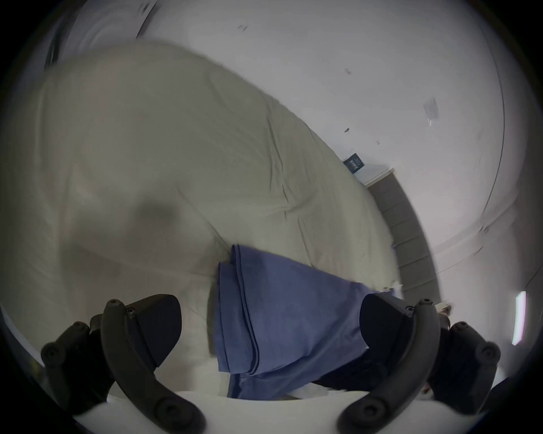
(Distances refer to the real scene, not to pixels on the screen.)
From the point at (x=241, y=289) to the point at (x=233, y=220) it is 3.6 in.
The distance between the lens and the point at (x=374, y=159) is 45.7 in.
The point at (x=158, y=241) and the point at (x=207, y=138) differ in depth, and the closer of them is the point at (x=158, y=241).
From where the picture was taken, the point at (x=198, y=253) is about 6.1 in away.
